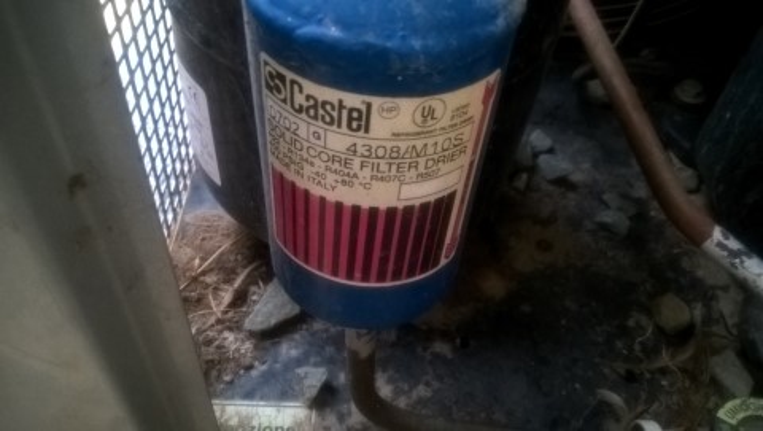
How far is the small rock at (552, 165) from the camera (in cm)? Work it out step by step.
Edge pixels: (537, 167), (573, 167)
True size ≈ 2.7 cm
Apparent size = 573 - 537 = 36 px
Focal length ≈ 610 px
Depth = focal length · true size / apparent size = 610 · 2.7 / 36 = 45.8 cm
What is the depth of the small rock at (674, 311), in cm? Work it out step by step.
Edge pixels: (656, 298), (686, 328)
True size ≈ 2.6 cm
Apparent size = √((686 - 656)² + (328 - 298)²) = 42 px
Depth = focal length · true size / apparent size = 610 · 2.6 / 42 = 37.8 cm
